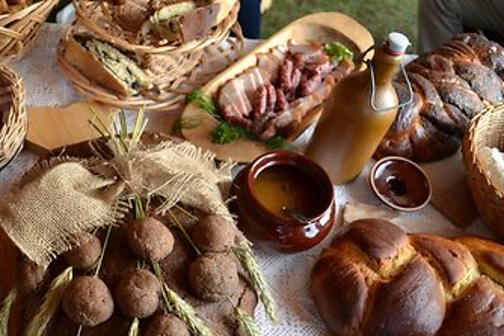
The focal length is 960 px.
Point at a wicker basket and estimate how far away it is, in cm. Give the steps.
Location: (165, 80)
Edge pixels: (73, 85), (236, 59)
Size in the image = sqrt((236 - 73)^2 + (85 - 59)^2) = 165 px
Physical size ≈ 28.0 cm
Distance = focal length * physical size / size in the image = 960 * 28.0 / 165 = 162.9 cm
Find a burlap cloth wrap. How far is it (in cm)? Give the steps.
Location: (107, 193)
Edge pixels: (2, 220), (231, 166)
Size in the image = sqrt((231 - 2)^2 + (220 - 166)^2) = 235 px
Physical size ≈ 32.4 cm
Distance = focal length * physical size / size in the image = 960 * 32.4 / 235 = 132.4 cm
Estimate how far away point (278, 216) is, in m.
1.357
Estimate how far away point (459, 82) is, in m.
1.582
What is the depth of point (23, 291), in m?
1.278
